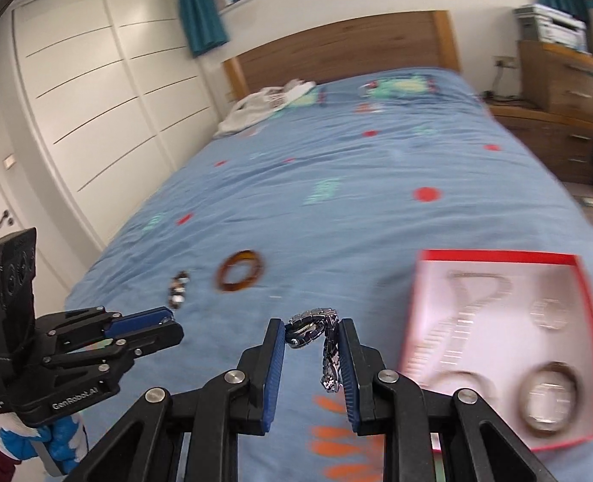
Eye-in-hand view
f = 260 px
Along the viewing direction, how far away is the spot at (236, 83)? 168.3 centimetres
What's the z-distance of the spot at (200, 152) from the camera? 133.1 centimetres
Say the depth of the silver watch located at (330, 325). 11.3 centimetres
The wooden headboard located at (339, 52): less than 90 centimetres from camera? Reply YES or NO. NO
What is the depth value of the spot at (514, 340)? 18.1 centimetres
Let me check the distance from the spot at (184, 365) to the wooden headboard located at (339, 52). 175.8 centimetres
